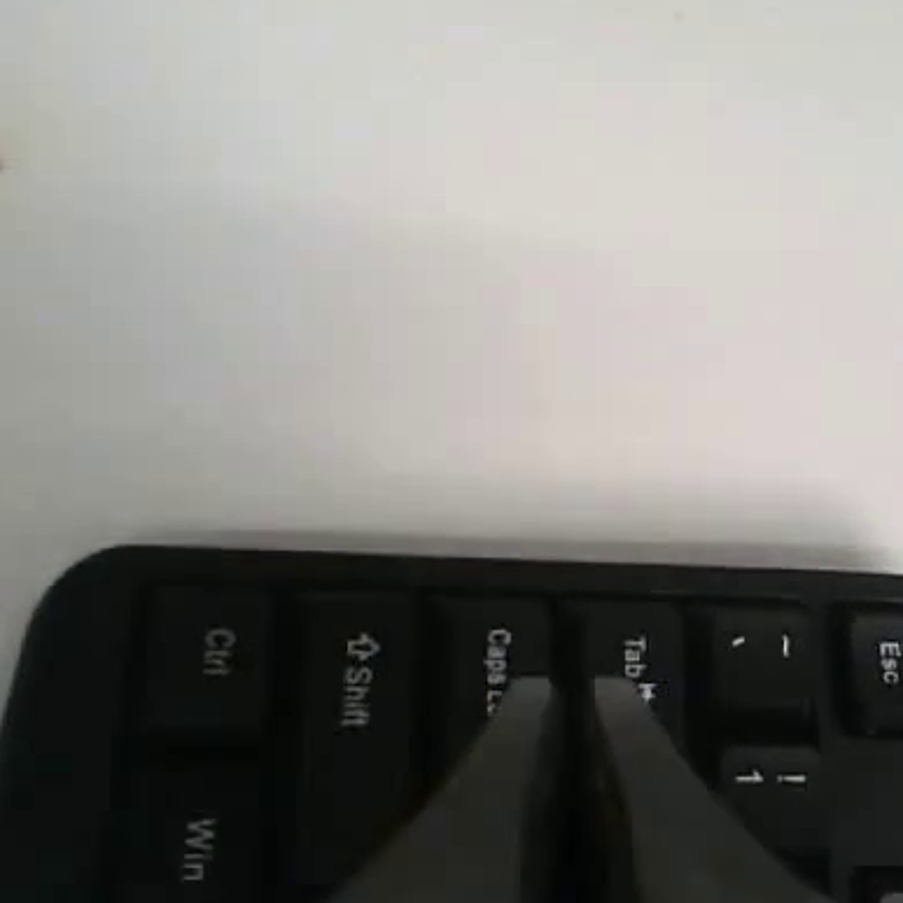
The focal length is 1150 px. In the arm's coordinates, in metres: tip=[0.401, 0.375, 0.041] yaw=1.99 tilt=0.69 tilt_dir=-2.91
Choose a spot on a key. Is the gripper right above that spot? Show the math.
Key: at (358, 780)
Spot straight below the gripper: (503, 839)
Gap right in the picture ≈ -0.022 m
Gap up in the picture ≈ 0.007 m
Picture right, in the arm's axes = (cos(yaw), sin(yaw)) = (cos(1.99), sin(1.99)) = (-0.407, 0.913)
Picture up, in the arm's axes = (-sin(yaw), cos(yaw)) = (-0.913, -0.407)
Move = gap right × picture right + gap up × picture up = -0.022 × (-0.407, 0.913) + 0.007 × (-0.913, -0.407) = (0.003, -0.023) m
Goal = tip + move = (0.401, 0.375) + (0.003, -0.023) = (0.404, 0.352) m
Distance to move = √(0.003² + (-0.023)²) = 0.023 m
Lined up (within 0.02 m)? 0.023 ≥ 0.02, so no
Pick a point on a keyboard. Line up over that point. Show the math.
Keyboard: at (234, 722)
Spot straight below the gripper: (503, 839)
Gap right in the picture ≈ -0.038 m
Gap up in the picture ≈ 0.014 m
Picture right, in the arm's axes = (cos(yaw), sin(yaw)) = (cos(1.99), sin(1.99)) = (-0.407, 0.913)
Picture up, in the arm's axes = (-sin(yaw), cos(yaw)) = (-0.913, -0.407)
Move = gap right × picture right + gap up × picture up = -0.038 × (-0.407, 0.913) + 0.014 × (-0.913, -0.407) = (0.003, -0.040) m
Goal = tip + move = (0.401, 0.375) + (0.003, -0.040) = (0.404, 0.335) m
Distance to move = √(0.003² + (-0.040)²) = 0.040 m
Lined up to begin with (within 0.02 m)? 0.040 ≥ 0.02, so no
